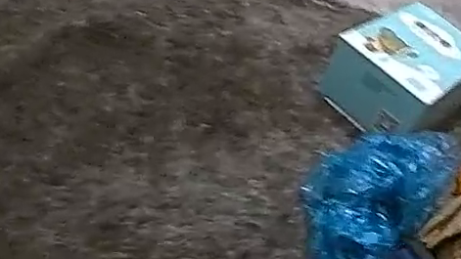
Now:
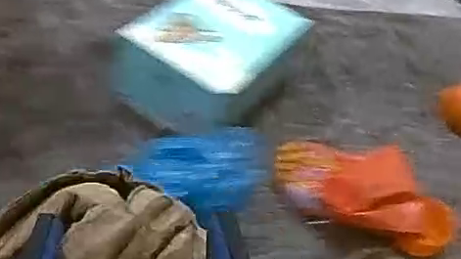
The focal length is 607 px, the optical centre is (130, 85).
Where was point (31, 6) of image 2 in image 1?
[240, 5]
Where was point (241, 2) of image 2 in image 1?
[435, 27]
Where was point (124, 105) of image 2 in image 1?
[328, 103]
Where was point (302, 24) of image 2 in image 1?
out of view
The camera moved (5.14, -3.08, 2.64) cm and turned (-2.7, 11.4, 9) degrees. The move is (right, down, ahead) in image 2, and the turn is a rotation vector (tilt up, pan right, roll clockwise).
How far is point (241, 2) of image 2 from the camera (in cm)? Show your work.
Same point in image 1: (435, 27)
Lens distortion: too large to triangulate
Estimated depth ≈ 38.3 cm
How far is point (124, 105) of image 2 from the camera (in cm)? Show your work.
Same point in image 1: (328, 103)
Lens distortion: too large to triangulate
Estimated depth ≈ 35.9 cm
